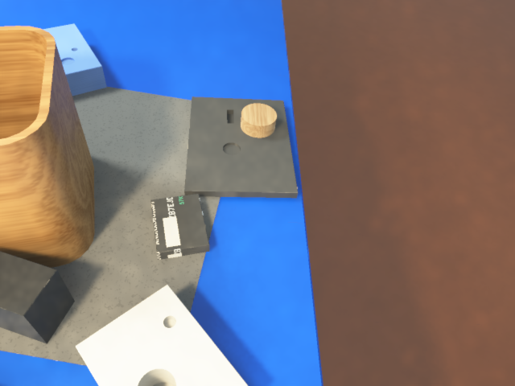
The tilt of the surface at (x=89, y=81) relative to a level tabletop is 90°.
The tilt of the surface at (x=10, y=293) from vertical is 90°.
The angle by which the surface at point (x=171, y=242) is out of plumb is 90°.
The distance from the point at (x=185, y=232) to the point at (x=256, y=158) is 0.13 m.
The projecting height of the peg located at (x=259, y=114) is 0.02 m.
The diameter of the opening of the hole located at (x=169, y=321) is 0.01 m.
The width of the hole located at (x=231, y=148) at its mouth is 0.02 m.
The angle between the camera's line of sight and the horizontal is 49°.
